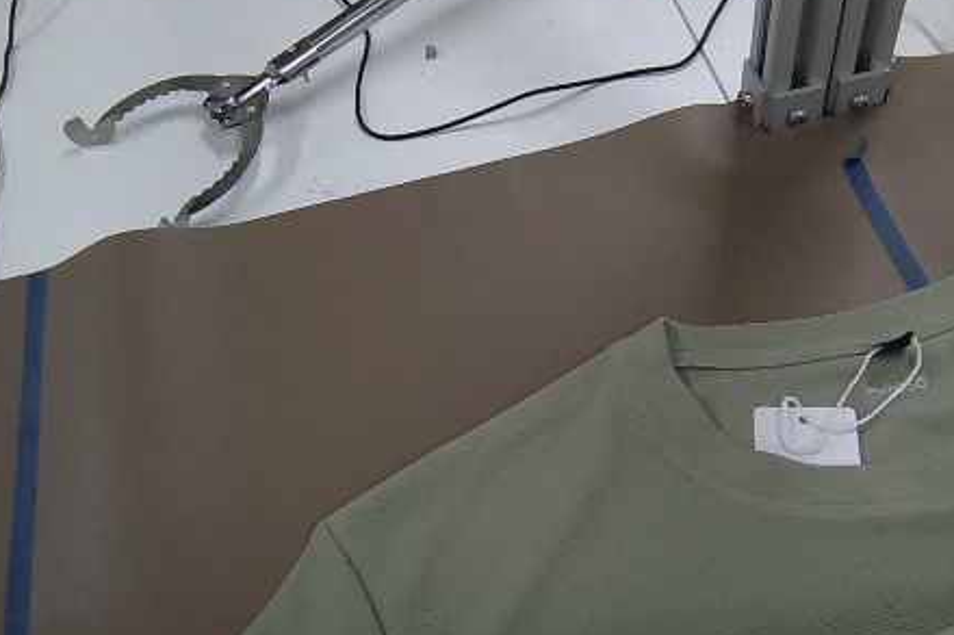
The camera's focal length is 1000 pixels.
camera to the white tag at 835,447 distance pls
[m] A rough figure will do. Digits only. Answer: 0.40
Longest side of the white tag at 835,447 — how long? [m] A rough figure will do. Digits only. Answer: 0.04
